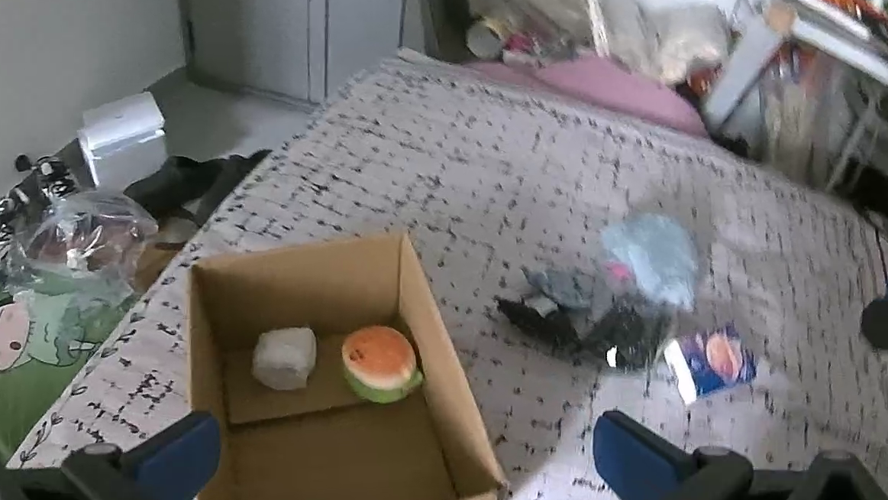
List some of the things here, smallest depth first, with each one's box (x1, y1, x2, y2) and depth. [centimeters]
1. orange and green round toy: [341, 326, 423, 404], 38.4 cm
2. white cube object: [252, 327, 317, 391], 39.0 cm
3. blue and white packet: [664, 323, 756, 404], 40.1 cm
4. light blue plastic bag: [602, 213, 699, 310], 44.4 cm
5. pink pillow: [468, 56, 708, 138], 77.6 cm
6. white plastic bag: [651, 4, 730, 85], 78.4 cm
7. clear plastic bag: [760, 47, 847, 186], 83.5 cm
8. clear plastic bag: [22, 190, 158, 300], 106.6 cm
9. white plastic bin: [79, 93, 167, 190], 117.8 cm

